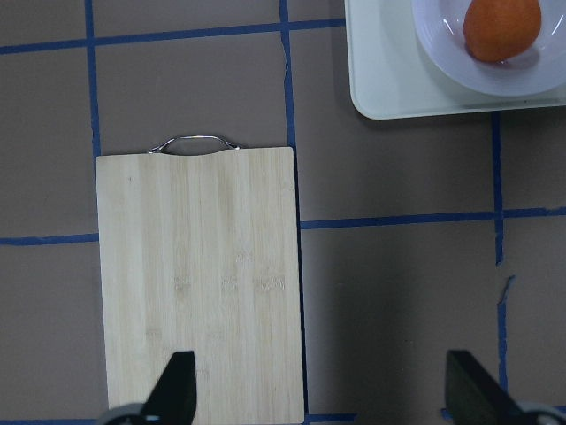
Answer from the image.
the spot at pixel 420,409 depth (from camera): 0.497 metres.
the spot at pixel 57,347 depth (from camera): 0.522 metres.
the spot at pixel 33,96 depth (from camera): 0.513 metres.
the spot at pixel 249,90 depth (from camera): 0.497 metres.
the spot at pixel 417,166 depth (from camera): 0.486 metres.
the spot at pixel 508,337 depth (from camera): 0.485 metres.
